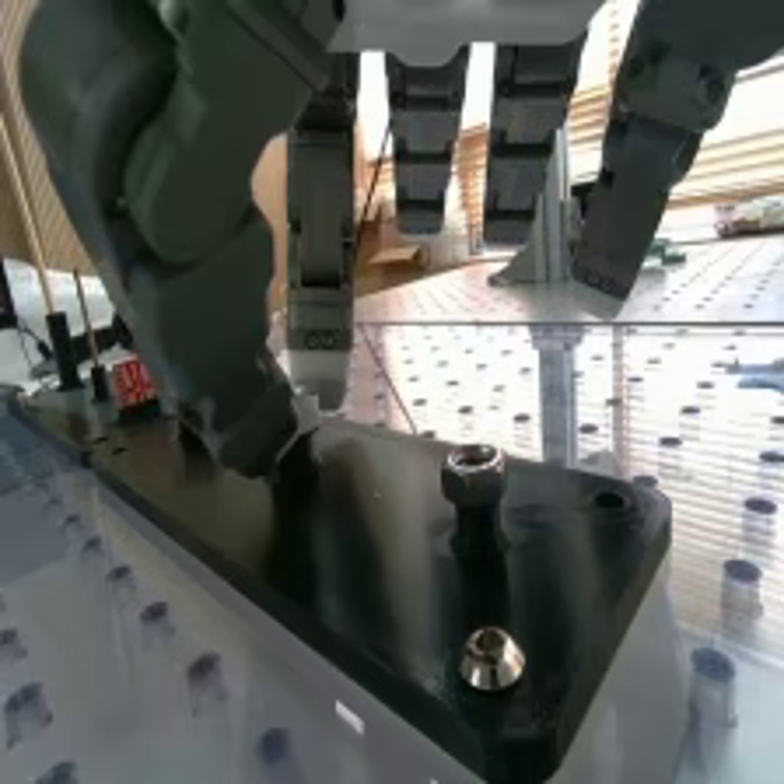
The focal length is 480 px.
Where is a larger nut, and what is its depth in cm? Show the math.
Location: (470, 474)
Opposite edges: (442, 476), (502, 476)
Size in pixels = 502 - 442 = 60 px
Actual size ≈ 1.2 cm
Depth = focal length * actual size / size in pixels = 480 * 1.2 / 60 = 9.6 cm
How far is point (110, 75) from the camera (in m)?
0.062
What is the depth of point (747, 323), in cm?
24.2
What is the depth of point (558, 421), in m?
0.169
